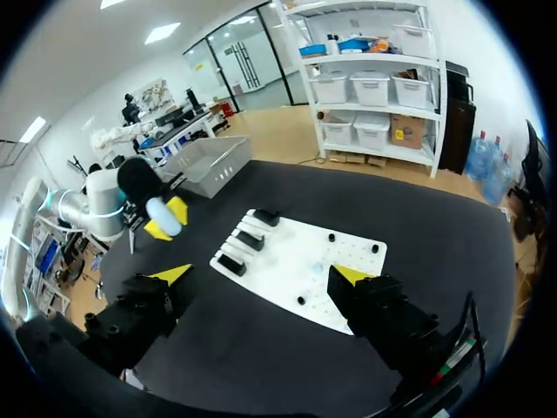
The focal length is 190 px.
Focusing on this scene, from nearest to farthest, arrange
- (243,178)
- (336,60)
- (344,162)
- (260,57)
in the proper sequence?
(243,178), (336,60), (344,162), (260,57)

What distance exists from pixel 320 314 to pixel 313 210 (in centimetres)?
21.0

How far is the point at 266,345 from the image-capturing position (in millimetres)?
212

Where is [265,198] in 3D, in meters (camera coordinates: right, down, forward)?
(-0.007, -0.013, 0.448)

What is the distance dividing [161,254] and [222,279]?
22.0 cm

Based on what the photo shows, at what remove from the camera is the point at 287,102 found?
11.479 ft

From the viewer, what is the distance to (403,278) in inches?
8.32

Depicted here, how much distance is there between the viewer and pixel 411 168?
1.31 meters

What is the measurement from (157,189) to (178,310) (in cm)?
24.8

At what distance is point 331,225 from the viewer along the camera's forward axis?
332mm

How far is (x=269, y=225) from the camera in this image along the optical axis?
0.37 meters

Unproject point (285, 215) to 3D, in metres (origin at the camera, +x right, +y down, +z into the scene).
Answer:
(0.038, 0.026, 0.388)

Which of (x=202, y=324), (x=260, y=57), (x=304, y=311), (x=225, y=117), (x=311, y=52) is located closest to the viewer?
(x=304, y=311)

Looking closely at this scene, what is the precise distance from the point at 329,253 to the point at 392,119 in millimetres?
1540

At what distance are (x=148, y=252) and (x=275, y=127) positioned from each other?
2759 millimetres

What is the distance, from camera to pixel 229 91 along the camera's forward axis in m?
4.00

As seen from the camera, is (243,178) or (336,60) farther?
(336,60)

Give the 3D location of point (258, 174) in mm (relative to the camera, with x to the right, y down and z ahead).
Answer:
(-26, -83, 531)

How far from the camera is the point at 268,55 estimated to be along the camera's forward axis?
2.81 metres

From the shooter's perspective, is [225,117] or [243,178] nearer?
[243,178]

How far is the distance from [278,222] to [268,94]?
404.9 cm

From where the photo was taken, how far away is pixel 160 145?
59.72 inches

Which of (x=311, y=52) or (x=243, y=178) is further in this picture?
(x=311, y=52)
